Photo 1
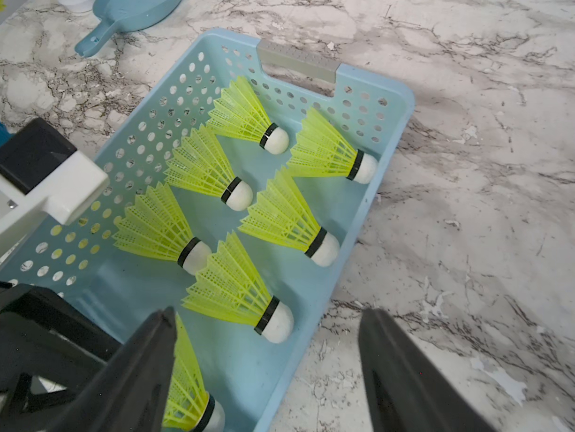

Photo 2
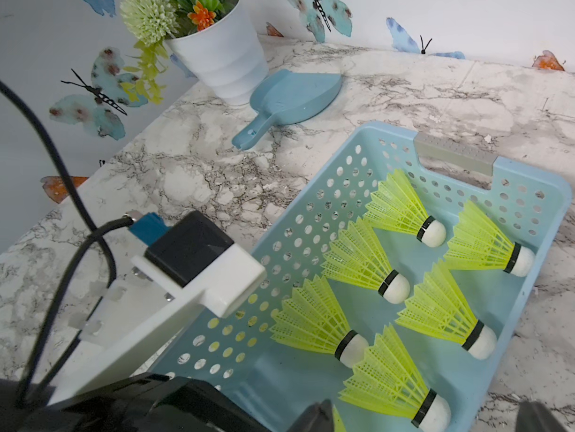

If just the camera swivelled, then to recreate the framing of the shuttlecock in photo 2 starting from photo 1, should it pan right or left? Left
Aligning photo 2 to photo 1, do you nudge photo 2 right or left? Left
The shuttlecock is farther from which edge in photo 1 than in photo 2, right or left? Right
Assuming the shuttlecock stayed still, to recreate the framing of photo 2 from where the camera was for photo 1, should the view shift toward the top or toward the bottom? Toward the top
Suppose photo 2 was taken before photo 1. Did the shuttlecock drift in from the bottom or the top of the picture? The bottom
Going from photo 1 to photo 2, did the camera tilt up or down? Up
